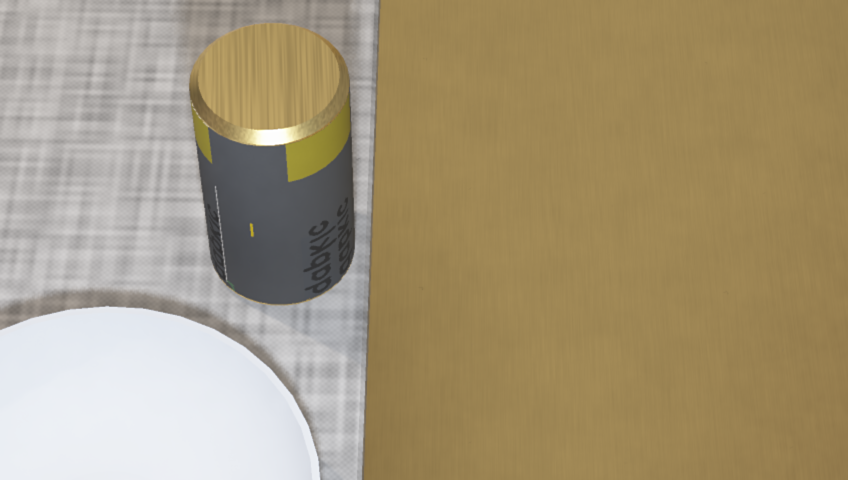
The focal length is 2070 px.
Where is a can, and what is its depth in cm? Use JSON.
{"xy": [275, 161], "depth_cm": 83.9}
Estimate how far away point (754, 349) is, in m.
1.873
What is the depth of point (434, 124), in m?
2.027
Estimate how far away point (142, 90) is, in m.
1.001
